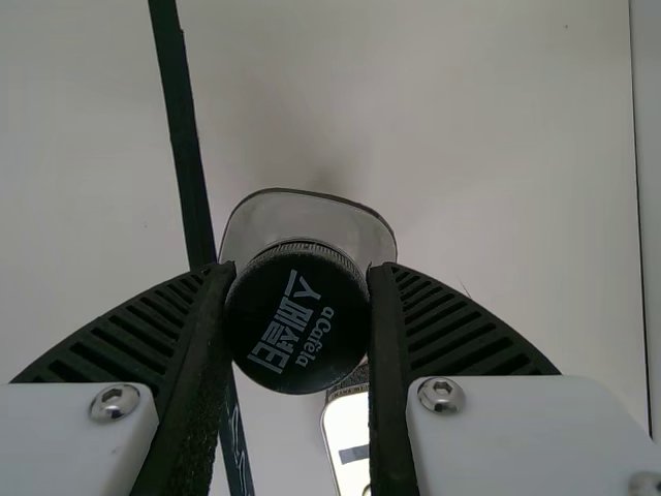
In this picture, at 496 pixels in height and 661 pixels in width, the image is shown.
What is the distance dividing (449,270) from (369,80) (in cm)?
14.2

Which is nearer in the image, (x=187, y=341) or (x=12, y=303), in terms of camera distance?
(x=187, y=341)

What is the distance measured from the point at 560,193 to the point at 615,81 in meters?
0.084

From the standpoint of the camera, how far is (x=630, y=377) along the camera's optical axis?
0.972 ft

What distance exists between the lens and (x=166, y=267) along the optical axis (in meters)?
0.284

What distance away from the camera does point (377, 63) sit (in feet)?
0.891

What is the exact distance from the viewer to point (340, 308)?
10.0 cm

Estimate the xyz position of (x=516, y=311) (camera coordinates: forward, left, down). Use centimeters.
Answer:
(29.0, -13.3, 4.6)

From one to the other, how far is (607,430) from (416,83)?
0.257 metres

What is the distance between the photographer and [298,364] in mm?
103

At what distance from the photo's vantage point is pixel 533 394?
6.3 cm

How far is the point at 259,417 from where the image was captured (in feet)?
0.970

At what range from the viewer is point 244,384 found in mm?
293

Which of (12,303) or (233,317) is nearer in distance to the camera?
(233,317)

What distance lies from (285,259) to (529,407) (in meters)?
0.059

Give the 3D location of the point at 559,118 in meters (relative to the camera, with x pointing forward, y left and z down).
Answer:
(0.277, -0.157, -0.089)

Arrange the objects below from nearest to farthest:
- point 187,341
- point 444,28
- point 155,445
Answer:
point 155,445 < point 187,341 < point 444,28
